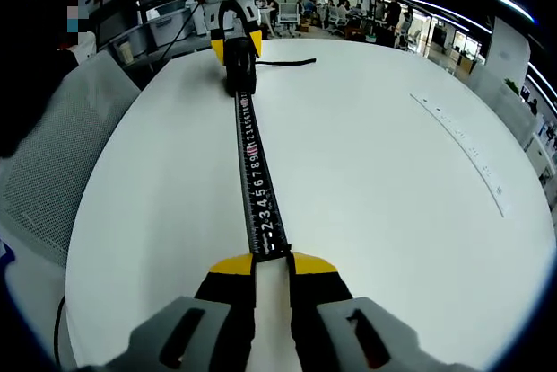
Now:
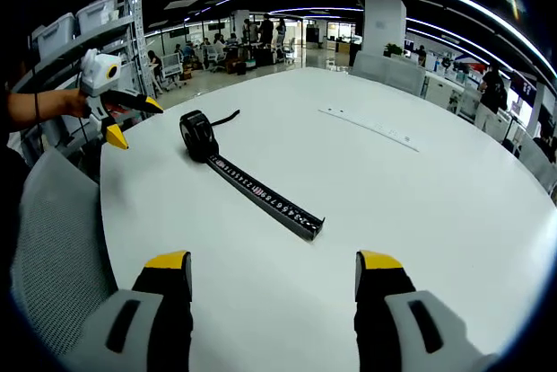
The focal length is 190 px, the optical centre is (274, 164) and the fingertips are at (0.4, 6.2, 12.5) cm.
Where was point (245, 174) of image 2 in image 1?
[254, 124]
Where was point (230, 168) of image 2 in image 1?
[248, 110]
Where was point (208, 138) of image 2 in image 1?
[245, 69]
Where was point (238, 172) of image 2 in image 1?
[251, 118]
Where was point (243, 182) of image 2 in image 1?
[246, 132]
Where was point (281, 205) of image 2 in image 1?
[257, 175]
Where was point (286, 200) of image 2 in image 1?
[268, 173]
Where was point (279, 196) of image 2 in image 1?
[265, 164]
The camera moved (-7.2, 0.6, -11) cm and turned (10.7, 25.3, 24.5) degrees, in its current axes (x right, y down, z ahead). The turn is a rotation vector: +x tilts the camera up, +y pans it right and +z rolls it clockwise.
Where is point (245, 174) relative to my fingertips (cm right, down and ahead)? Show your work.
Match in image 1: (254, 124)
Lens distortion: small
Without the rotation = (254, 124) rotated by (-10.7, -25.3, -24.5) degrees = (152, 189)
Disparity in x = 152 − 245 = -93 px
Pixels from centre = 152 − 274 = -122 px
Depth = (focal length × move right − pixels from centre × move ahead) / disparity = (190 × (-7.2) − (-122) × (-11)) / (-93) = (-1368 − 1342) / (-93) = -2710 / (-93) = 29.1 cm
Right of the camera ≈ -4.6 cm
Down from the camera ≈ 1.6 cm
From the fingertips = (right, down, depth) − fingertips = (-4.6, 1.6, 29.1) − (0.4, 6.2, 12.5) = (-5.0, -4.6, 16.6) cm
Between the fingers? no
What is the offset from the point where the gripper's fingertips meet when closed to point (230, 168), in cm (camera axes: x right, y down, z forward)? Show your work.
Match in image 1: (248, 110)
Lens distortion: small
Without the rotation = (248, 110) rotated by (-10.7, -25.3, -24.5) degrees = (138, 177)
Disparity in x = 138 − 230 = -92 px
Pixels from centre = 138 − 274 = -136 px
Depth = (focal length × move right − pixels from centre × move ahead) / disparity = (190 × (-7.2) − (-136) × (-11)) / (-92) = (-1368 − 1496) / (-92) = -2864 / (-92) = 31.1 cm
Right of the camera ≈ -7.5 cm
Down from the camera ≈ 0.6 cm
From the fingertips = (right, down, depth) − fingertips = (-7.5, 0.6, 31.1) − (0.4, 6.2, 12.5) = (-7.9, -5.6, 18.6) cm
Between the fingers? no
